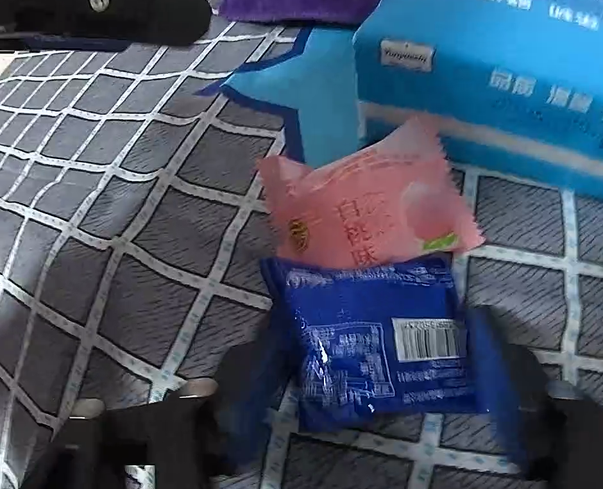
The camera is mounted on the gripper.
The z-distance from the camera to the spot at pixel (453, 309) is 110 millimeters.
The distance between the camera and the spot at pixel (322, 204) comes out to 128 millimeters.
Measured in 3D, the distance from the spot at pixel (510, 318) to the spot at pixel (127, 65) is 275 millimeters.
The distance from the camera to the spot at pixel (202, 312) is 136 millimeters.
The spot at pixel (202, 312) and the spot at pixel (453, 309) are 84 millimeters apart.
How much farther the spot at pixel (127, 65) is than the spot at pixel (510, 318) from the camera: 126 millimeters.
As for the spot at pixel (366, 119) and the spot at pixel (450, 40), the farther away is the spot at pixel (366, 119).
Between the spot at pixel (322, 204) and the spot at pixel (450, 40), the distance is 70 millimeters.
